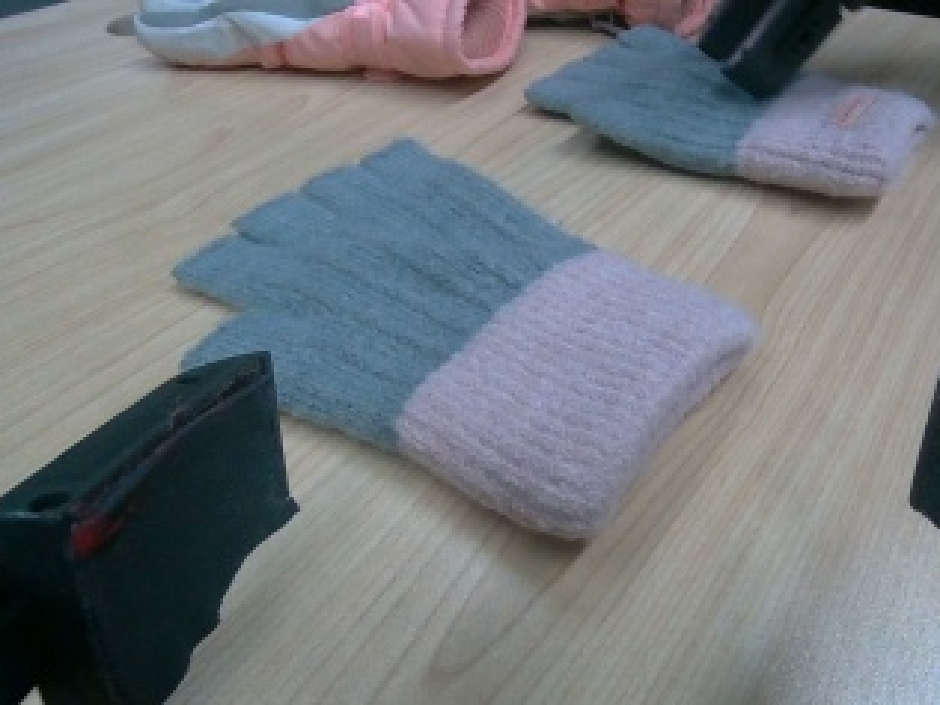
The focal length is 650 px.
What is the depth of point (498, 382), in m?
0.149
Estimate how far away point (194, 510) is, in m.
0.073
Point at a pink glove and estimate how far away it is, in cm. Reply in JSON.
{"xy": [420, 37], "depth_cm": 27.7}
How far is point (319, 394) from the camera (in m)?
0.158
